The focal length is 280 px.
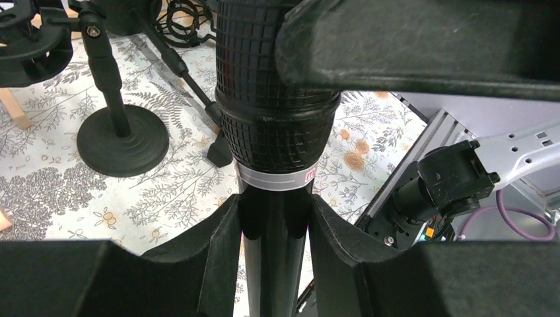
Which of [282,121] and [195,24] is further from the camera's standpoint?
[195,24]

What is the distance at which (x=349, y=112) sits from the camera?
1.815 feet

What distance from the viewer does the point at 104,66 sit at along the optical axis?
26.5cm

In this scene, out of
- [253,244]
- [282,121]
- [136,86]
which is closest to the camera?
[282,121]

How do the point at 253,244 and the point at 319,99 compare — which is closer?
the point at 319,99

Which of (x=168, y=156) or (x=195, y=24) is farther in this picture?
(x=195, y=24)

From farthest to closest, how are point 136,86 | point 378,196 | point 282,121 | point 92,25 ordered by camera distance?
point 378,196 > point 136,86 > point 92,25 > point 282,121

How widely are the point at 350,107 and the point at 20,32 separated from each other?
48.6 centimetres

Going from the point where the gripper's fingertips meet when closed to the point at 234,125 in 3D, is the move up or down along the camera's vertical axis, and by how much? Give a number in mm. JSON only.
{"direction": "up", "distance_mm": 31}

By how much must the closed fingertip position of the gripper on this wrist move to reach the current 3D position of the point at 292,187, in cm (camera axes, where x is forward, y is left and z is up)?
(-3.9, -0.6, 0.9)

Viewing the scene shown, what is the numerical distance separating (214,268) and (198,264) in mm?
16

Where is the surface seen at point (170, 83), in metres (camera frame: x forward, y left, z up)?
(0.456, 0.180, 0.126)

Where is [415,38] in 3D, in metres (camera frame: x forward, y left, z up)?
(0.064, -0.031, 0.028)

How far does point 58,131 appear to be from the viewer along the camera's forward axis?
36.2cm

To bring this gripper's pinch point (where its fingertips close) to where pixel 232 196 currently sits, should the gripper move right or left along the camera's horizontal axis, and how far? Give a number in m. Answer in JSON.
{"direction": "left", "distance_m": 0.021}

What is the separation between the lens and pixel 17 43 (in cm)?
19.0

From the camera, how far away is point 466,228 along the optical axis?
0.492 metres

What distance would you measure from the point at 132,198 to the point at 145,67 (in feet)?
0.747

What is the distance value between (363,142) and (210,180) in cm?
28.9

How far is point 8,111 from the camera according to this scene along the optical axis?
1.095 ft

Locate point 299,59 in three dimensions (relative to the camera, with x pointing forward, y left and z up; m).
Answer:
(0.064, -0.004, 0.023)

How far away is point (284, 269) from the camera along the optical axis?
142mm

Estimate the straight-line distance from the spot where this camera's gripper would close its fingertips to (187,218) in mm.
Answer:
246

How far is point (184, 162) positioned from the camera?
1.299 ft

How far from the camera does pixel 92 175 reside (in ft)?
1.144

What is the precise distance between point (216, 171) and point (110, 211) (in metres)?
0.139

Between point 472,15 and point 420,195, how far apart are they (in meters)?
0.393
